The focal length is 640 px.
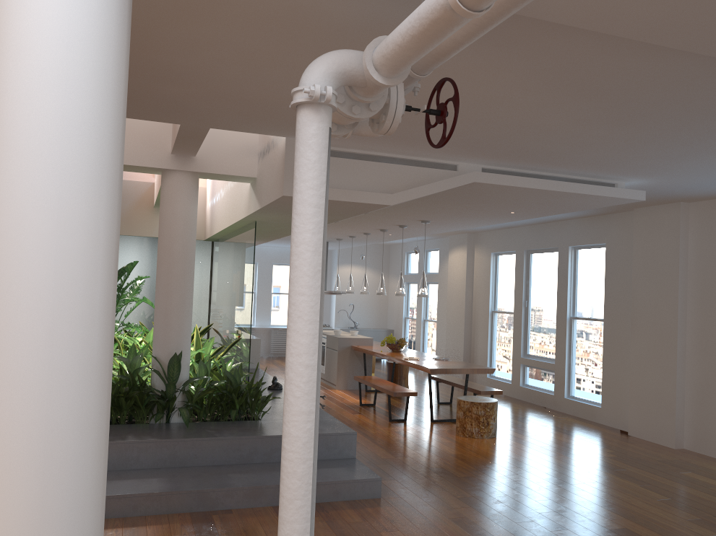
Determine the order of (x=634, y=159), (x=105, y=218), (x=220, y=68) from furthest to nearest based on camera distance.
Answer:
1. (x=634, y=159)
2. (x=220, y=68)
3. (x=105, y=218)

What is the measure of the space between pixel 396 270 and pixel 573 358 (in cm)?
639

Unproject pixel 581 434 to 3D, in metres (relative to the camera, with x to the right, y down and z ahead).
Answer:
(2.62, 1.96, 7.51)

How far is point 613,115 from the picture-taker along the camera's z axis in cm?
389

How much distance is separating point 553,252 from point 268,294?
7.29 metres

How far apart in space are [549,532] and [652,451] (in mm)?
3102

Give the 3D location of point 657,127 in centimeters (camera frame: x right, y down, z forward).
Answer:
(193, -91, 412)

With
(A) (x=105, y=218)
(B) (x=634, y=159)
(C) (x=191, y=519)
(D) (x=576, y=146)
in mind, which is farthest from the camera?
(B) (x=634, y=159)

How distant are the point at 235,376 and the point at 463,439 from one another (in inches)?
106

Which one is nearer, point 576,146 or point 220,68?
point 220,68

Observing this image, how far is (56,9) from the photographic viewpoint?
148cm

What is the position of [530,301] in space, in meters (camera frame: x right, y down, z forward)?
(2.68, 0.53, 9.94)

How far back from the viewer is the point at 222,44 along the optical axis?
9.87 feet

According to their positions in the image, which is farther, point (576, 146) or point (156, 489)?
point (576, 146)

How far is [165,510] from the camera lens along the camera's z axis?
4367mm

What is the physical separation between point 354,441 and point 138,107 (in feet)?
10.4

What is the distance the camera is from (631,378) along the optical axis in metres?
7.60

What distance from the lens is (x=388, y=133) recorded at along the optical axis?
2.33 m

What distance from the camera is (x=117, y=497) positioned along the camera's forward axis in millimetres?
4268

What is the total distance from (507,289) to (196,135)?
700cm

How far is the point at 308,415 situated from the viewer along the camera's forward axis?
1.83 metres

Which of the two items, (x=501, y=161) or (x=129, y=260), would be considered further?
(x=129, y=260)

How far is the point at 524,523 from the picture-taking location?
447 cm
